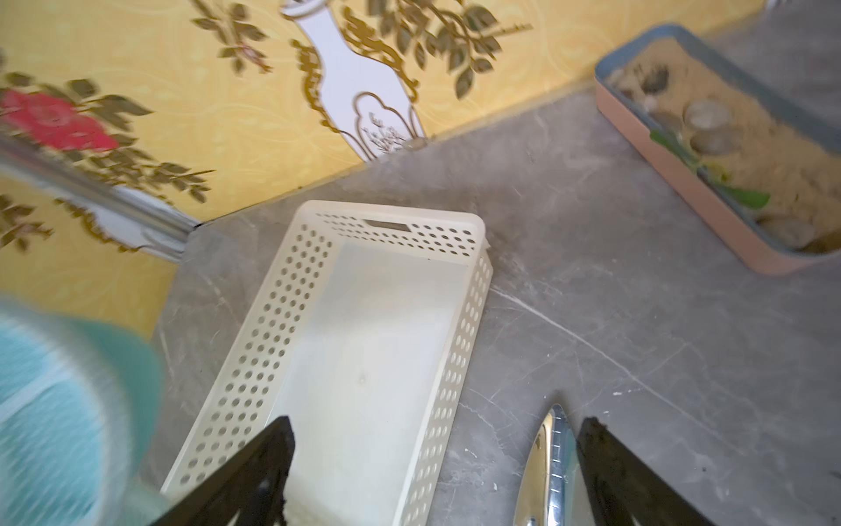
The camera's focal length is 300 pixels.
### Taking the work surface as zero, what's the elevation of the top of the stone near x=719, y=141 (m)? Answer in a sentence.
It reaches 0.042 m.

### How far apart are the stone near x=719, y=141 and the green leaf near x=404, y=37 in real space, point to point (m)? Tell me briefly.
roughly 0.338 m

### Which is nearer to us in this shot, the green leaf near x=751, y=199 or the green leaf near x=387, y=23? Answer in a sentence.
That would be the green leaf near x=751, y=199.

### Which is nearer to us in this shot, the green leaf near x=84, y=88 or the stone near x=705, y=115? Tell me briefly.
The stone, I think.

